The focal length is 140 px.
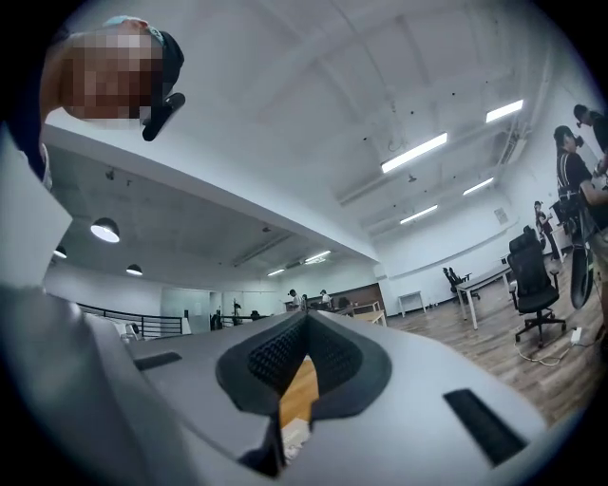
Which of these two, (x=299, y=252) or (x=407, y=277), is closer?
(x=407, y=277)

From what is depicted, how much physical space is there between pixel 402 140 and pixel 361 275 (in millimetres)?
4479

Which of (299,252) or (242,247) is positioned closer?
(242,247)

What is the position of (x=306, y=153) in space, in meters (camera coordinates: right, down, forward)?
(-0.013, -1.526, 2.268)

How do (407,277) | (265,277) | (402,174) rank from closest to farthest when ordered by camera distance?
1. (402,174)
2. (407,277)
3. (265,277)

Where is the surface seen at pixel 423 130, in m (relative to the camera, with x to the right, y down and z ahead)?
(2.138, -2.037, 1.798)

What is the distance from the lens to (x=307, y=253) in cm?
582.0

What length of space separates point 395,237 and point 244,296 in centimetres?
622.5

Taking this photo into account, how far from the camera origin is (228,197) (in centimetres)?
115.0

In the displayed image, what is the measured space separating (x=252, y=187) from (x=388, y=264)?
4.88 meters

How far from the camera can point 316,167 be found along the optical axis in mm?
2559

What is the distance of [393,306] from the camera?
4.21m

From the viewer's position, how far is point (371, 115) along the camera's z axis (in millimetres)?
1702

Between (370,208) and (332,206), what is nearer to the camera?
(332,206)

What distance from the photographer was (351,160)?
8.129 feet

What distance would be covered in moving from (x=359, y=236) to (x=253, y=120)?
3.43 metres

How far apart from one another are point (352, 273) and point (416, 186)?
3720mm

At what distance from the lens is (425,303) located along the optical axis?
362.1 centimetres

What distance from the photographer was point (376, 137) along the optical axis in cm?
203.5

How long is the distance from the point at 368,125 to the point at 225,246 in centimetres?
503.6

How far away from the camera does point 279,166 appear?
1.88 meters

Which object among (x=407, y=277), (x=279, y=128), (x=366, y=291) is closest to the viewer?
(x=279, y=128)

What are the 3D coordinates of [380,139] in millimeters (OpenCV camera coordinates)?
(1304, -1813, 2069)
